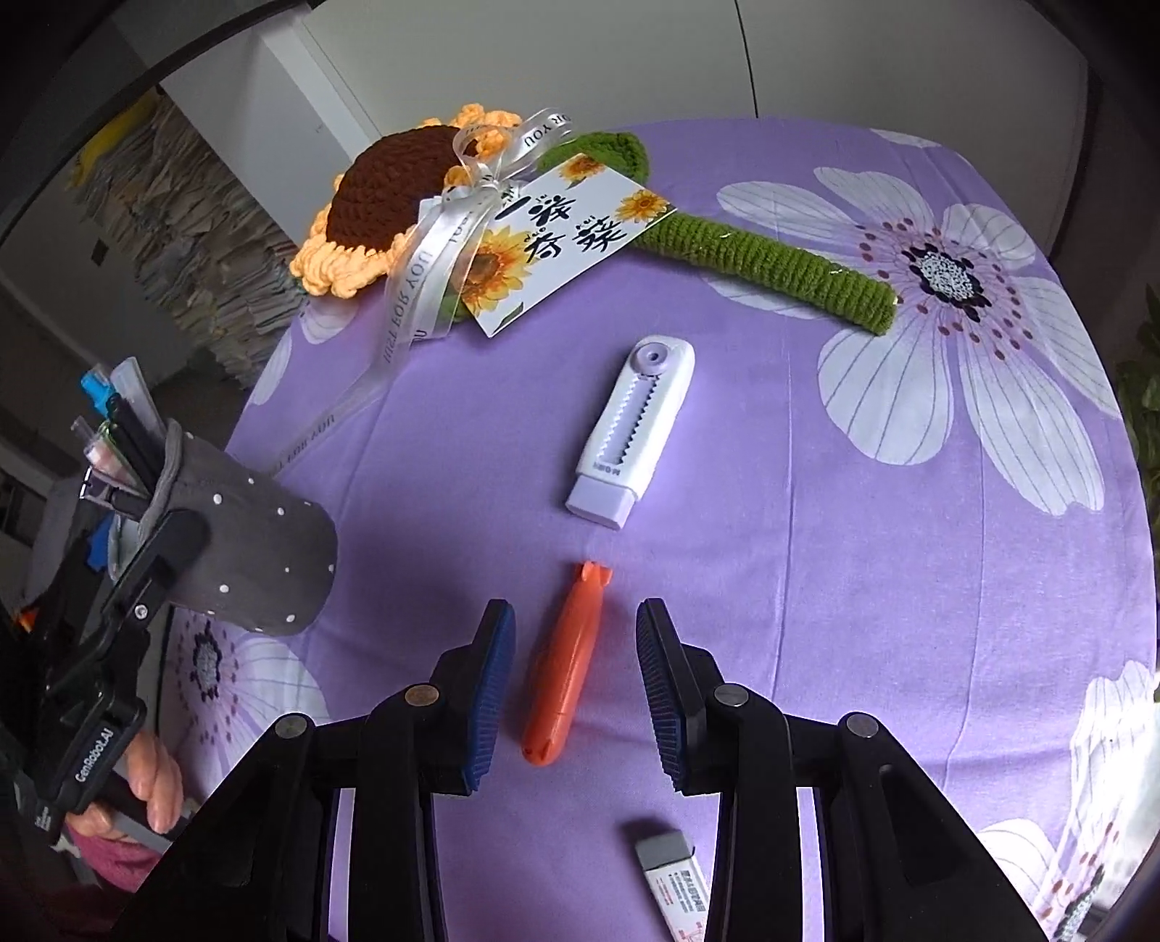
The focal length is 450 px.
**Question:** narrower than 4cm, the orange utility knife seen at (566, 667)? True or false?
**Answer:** True

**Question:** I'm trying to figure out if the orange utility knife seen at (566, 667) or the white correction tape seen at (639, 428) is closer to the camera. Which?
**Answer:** orange utility knife

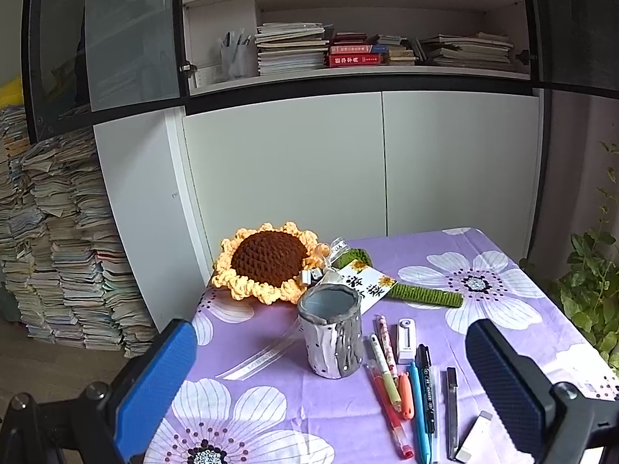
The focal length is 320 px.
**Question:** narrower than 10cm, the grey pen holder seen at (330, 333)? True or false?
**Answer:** True

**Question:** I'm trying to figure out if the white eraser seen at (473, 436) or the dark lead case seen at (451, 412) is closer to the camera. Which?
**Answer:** white eraser

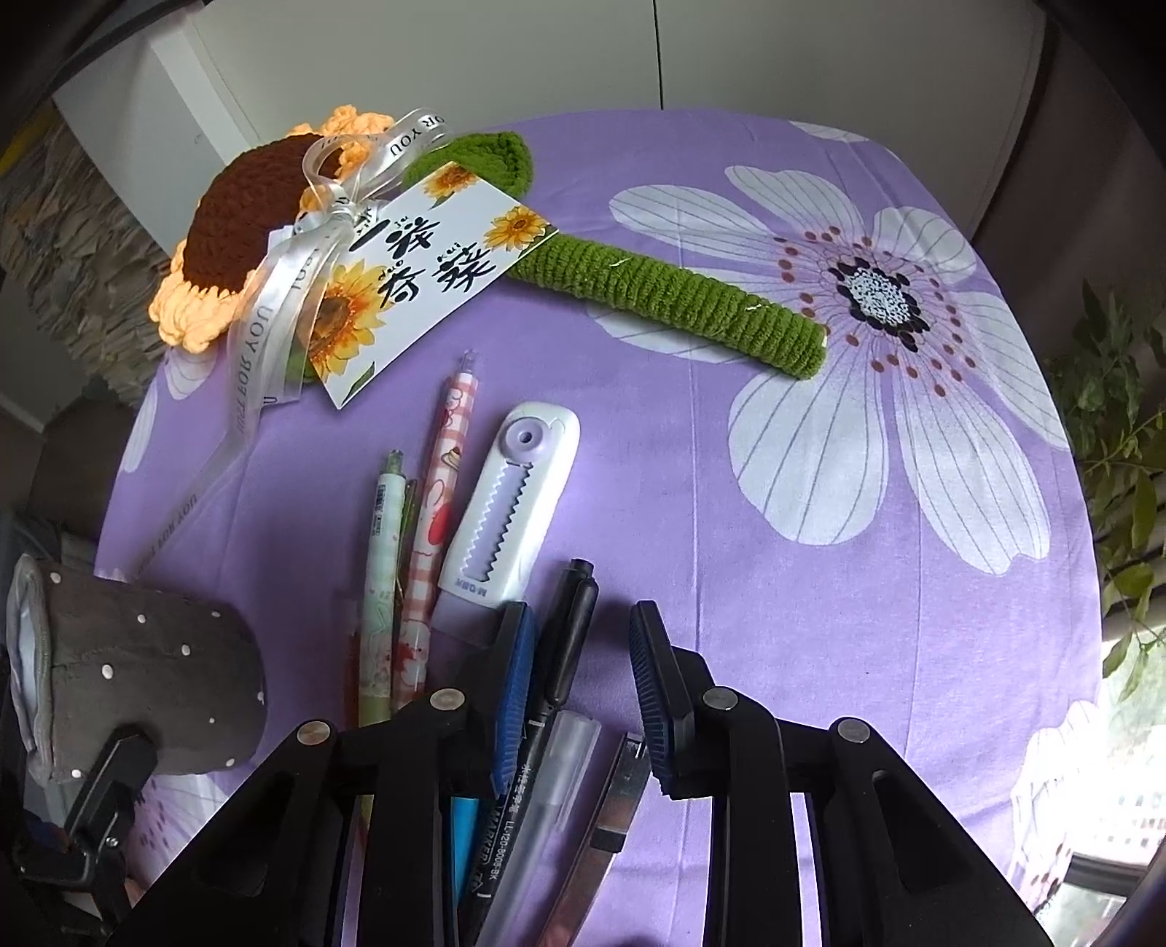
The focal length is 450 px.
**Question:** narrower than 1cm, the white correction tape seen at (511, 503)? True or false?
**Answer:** False

